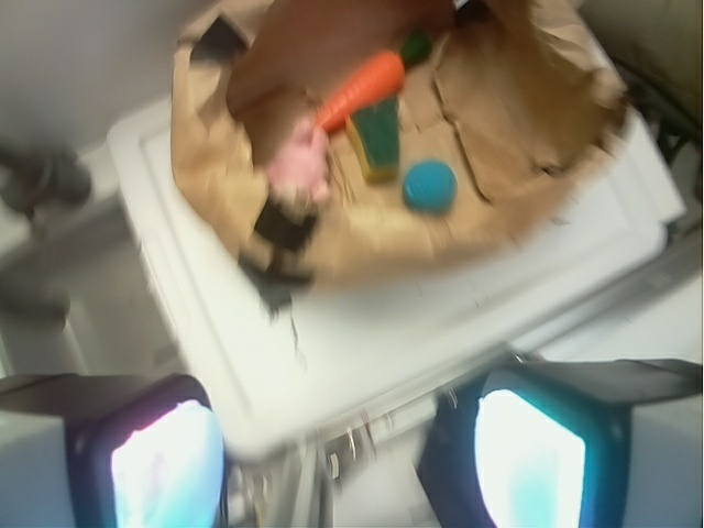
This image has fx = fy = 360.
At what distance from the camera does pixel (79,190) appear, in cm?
Approx. 29.0 centimetres
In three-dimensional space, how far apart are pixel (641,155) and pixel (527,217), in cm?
Approx. 22.4 centimetres
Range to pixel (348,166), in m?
Approx. 0.291 metres
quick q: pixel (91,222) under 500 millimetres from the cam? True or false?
True
